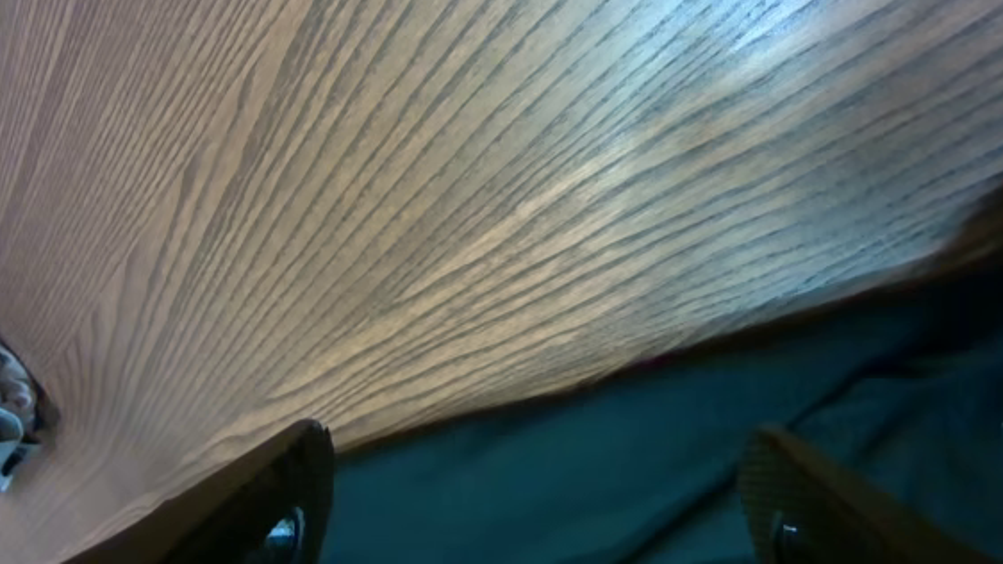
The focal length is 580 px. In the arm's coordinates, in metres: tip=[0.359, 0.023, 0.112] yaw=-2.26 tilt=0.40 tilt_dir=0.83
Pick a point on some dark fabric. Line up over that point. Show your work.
Dark fabric: at (943, 384)
Spot straight below the gripper: (677, 214)
Offset right in the image ≈ 0.086 m
Offset up in the image ≈ -0.039 m
Image right, in the arm's axes = (cos(yaw), sin(yaw)) = (cos(-2.26), sin(-2.26)) = (-0.636, -0.772)
Image up, in the arm's axes = (-sin(yaw), cos(yaw)) = (0.772, -0.636)
Move = offset right · image right + offset up · image up = 0.086 · (-0.636, -0.772) + (-0.039) · (0.772, -0.636) = (-0.085, -0.042) m
New position = tip + move = (0.359, 0.023) + (-0.085, -0.042) = (0.274, -0.019) m
Length of the move = √((-0.085)² + (-0.042)²) = 0.095 m
Lined up already (within 0.02 m)? 0.095 ≥ 0.02, so no
